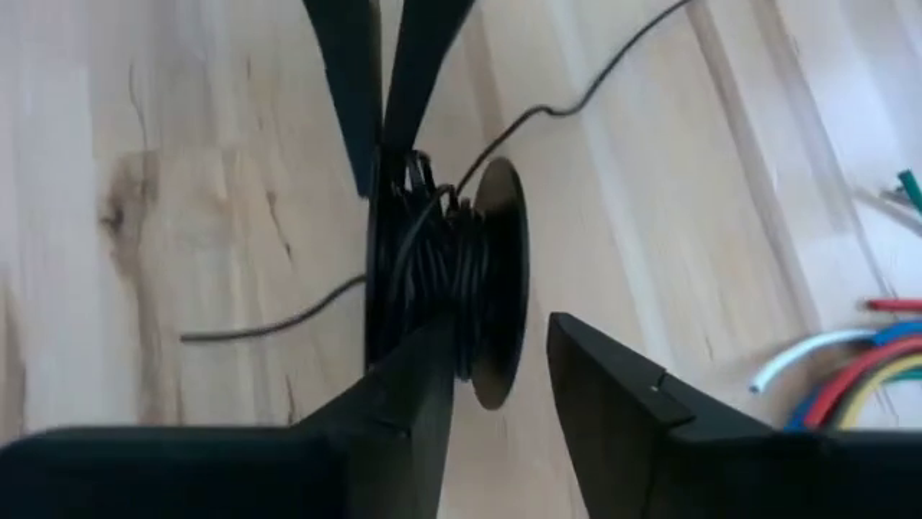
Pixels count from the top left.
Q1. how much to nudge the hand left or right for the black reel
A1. left: 0.5 inches

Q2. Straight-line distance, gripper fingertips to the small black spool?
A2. 0.3 inches

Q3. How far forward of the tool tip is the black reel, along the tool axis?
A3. 0.5 inches

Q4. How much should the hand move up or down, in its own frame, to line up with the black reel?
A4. up: 0.7 inches

